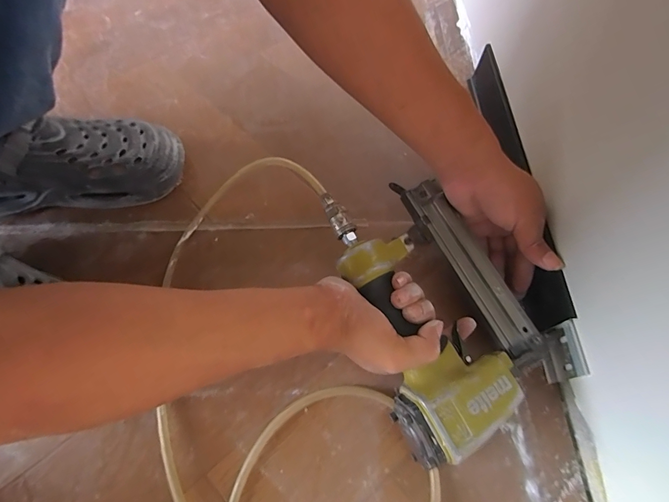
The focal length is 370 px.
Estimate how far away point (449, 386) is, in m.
0.32
